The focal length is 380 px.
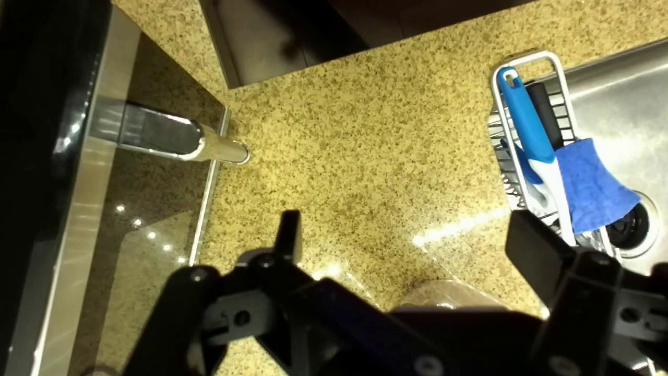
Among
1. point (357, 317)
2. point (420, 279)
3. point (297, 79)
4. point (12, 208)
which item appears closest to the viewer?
point (357, 317)

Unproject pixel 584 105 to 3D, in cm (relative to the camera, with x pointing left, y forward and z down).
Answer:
(-40.7, 62.9, -13.7)

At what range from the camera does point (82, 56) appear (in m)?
0.134

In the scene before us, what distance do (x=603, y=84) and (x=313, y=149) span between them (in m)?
0.513

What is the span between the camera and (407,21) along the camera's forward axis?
1325 mm

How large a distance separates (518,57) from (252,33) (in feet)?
3.293

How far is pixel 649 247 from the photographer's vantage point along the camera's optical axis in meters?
0.667

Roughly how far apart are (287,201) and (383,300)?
16.4 cm

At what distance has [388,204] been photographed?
0.452 m

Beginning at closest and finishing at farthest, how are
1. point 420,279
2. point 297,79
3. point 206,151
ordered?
1. point 206,151
2. point 297,79
3. point 420,279

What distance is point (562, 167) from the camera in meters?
0.456

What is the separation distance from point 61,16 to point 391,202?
1.201 ft

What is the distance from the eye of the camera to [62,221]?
5.39 inches

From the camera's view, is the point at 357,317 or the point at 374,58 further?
the point at 374,58

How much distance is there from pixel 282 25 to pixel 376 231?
1032mm

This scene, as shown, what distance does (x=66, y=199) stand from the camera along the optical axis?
0.448ft

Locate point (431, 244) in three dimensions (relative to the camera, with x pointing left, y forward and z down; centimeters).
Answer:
(-11.4, 46.0, 6.7)

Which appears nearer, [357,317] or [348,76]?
[357,317]

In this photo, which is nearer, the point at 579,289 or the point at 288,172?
the point at 579,289

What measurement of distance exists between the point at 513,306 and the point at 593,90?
0.397 m

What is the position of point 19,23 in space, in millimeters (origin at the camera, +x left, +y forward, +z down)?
(106, 129, -56)

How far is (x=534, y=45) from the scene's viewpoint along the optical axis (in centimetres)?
46.2

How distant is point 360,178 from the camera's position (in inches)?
17.58
